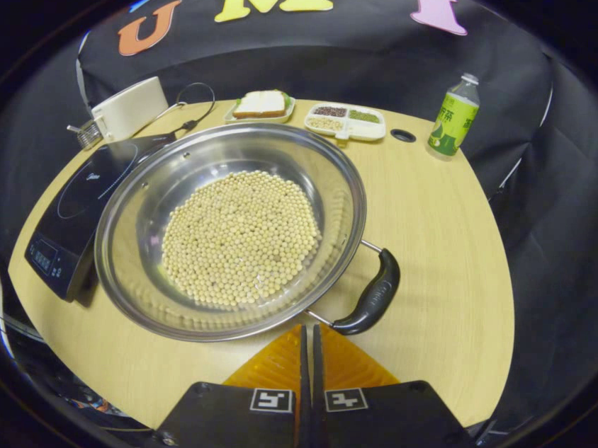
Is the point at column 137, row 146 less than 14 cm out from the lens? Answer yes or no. no
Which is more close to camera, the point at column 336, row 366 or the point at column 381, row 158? the point at column 336, row 366
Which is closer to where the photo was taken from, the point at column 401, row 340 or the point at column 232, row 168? the point at column 401, row 340
